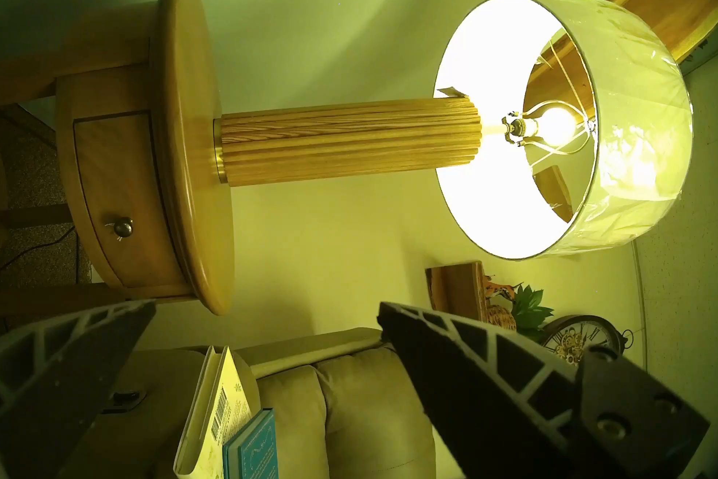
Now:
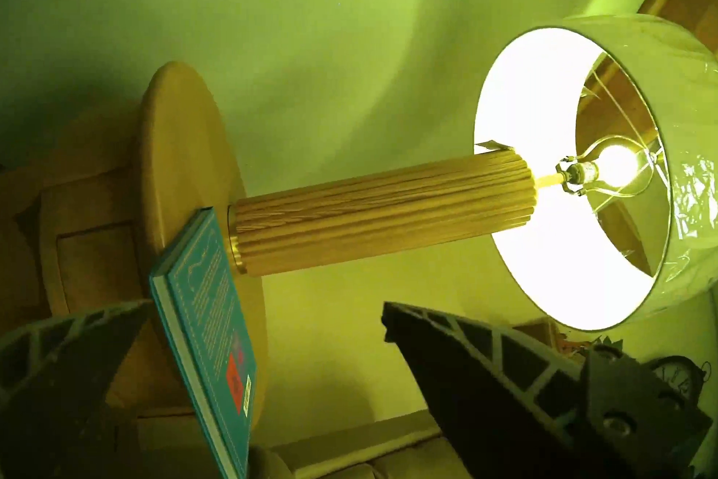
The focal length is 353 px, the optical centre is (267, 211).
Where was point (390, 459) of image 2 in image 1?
[330, 362]
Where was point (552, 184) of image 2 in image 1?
[496, 133]
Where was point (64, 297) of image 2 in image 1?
[79, 177]
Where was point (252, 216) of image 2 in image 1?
[236, 129]
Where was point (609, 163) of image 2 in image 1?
[550, 122]
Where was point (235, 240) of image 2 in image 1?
[219, 150]
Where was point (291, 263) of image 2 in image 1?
[267, 176]
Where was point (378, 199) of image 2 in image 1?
[350, 125]
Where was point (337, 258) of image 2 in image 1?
[308, 174]
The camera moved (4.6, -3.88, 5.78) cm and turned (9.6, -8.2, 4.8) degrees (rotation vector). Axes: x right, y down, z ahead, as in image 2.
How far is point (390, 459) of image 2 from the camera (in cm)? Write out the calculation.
Match in image 1: (330, 362)
Lens distortion: too large to triangulate
Estimated depth ≈ 68.7 cm
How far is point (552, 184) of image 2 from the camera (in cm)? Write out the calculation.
Match in image 1: (496, 133)
Lens distortion: too large to triangulate
Estimated depth ≈ 49.3 cm
